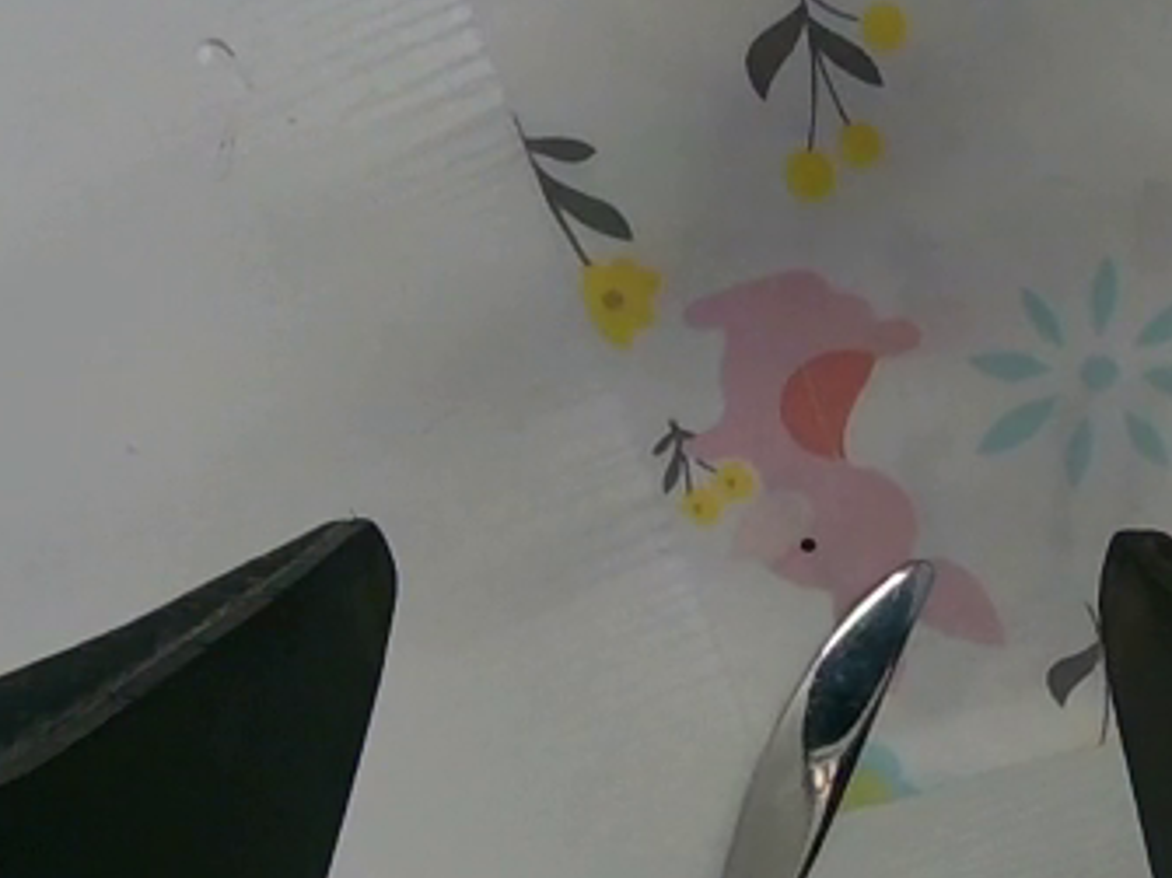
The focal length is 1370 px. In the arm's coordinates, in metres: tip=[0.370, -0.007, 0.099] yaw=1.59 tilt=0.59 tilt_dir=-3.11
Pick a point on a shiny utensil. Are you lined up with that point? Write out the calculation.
Shiny utensil: at (802, 771)
Going straight down, the gripper lands at: (766, 366)
Gap right in the image ≈ 0.006 m
Gap up in the image ≈ -0.078 m
Image right, in the arm's axes = (cos(yaw), sin(yaw)) = (cos(1.59), sin(1.59)) = (-0.019, 1.000)
Image up, in the arm's axes = (-sin(yaw), cos(yaw)) = (-1.000, -0.019)
Move = gap right × image right + gap up × image up = 0.006 × (-0.019, 1.000) + (-0.078) × (-1.000, -0.019) = (0.078, 0.007) m
New position = tip + move = (0.370, -0.007) + (0.078, 0.007) = (0.448, 0.000) m
Length of the move = √(0.078² + 0.007²) = 0.078 m
Lined up (within 0.02 m)? 0.078 ≥ 0.02, so no
